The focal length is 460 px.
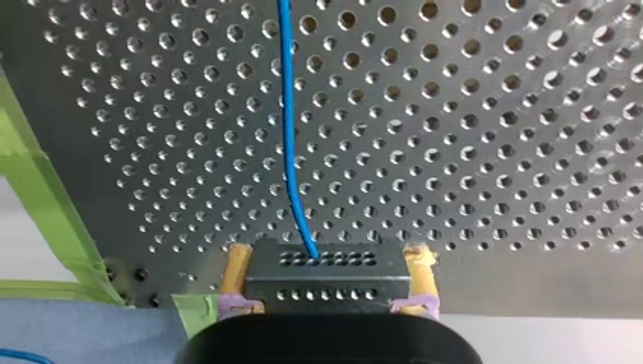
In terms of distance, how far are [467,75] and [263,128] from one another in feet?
0.39

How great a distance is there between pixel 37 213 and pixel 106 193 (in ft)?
0.22

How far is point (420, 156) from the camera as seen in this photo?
268 mm

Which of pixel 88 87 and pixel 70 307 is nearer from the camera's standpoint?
pixel 88 87

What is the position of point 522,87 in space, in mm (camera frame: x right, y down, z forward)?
(102, -55, 235)

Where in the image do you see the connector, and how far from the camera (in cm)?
(326, 276), 10.4 cm

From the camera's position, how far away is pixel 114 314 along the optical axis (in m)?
0.41

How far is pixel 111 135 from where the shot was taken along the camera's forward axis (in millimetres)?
294

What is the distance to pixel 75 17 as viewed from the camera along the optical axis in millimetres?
252

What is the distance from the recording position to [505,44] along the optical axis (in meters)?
0.23

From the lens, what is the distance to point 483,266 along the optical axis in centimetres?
30.7

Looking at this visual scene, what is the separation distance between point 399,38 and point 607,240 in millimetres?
178

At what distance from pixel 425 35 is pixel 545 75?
6.3cm

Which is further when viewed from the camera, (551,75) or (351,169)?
(351,169)

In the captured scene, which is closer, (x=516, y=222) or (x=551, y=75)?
(x=551, y=75)

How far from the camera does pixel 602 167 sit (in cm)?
25.3

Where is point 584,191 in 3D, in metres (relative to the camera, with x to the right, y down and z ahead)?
(0.150, -0.002, 0.264)

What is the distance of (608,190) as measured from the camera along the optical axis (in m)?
0.26
